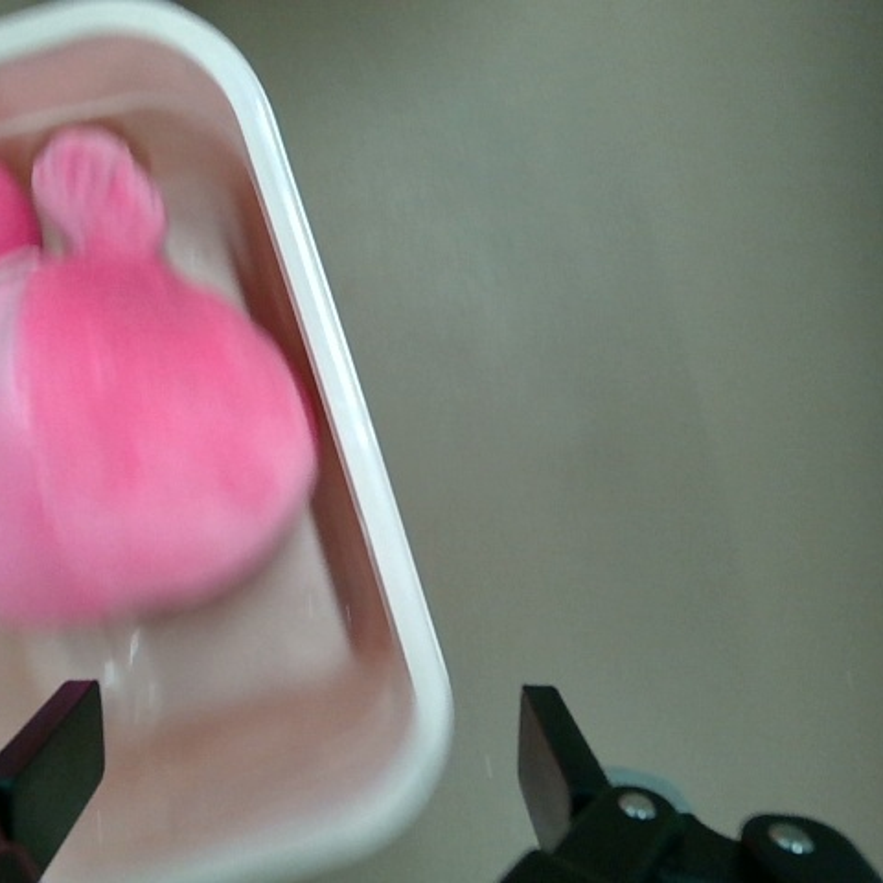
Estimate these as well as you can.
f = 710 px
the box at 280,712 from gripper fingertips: 21 centimeters
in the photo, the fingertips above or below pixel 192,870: above
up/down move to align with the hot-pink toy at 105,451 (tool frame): 5 centimeters up
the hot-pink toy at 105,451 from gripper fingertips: 14 centimeters
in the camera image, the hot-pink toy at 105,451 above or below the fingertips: above
